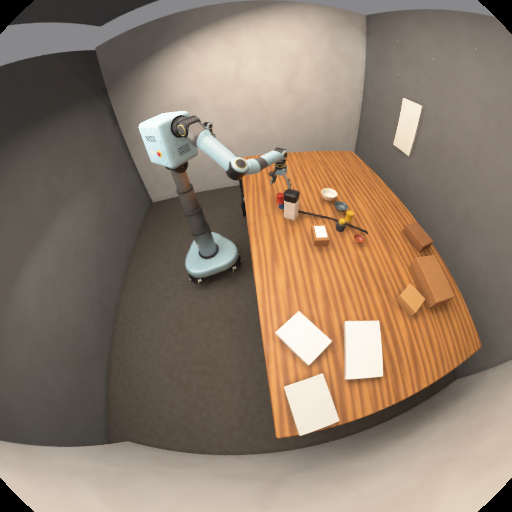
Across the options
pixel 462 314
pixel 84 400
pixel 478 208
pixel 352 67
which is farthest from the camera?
pixel 352 67

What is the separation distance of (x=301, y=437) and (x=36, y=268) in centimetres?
228.9

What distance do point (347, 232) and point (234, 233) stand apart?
4.589ft

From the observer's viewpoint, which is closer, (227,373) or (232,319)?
(227,373)

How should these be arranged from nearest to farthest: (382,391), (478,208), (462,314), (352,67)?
1. (382,391)
2. (462,314)
3. (478,208)
4. (352,67)

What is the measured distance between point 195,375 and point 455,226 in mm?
2528

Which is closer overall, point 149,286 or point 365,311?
point 365,311

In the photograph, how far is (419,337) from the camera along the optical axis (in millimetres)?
742

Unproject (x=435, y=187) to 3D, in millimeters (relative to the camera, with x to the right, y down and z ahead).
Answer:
(1653, -631, 1288)

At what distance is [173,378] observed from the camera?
139.0 centimetres

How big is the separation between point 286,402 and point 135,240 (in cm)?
261.0

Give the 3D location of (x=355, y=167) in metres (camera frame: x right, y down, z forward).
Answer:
(0.977, -0.869, 1.711)

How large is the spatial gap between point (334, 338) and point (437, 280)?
27.70 inches

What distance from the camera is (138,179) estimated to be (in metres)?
2.57

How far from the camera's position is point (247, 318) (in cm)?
169.4

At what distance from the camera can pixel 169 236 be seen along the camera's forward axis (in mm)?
2405

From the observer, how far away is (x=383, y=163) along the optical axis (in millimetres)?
2003

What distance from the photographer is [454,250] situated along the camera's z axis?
118.2cm

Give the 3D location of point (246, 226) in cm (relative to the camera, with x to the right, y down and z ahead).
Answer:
(-11.1, -34.6, 237.6)

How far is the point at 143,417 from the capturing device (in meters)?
1.15

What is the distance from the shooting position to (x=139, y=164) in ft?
7.83

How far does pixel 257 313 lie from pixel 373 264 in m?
1.05

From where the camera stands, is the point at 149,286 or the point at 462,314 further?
the point at 149,286
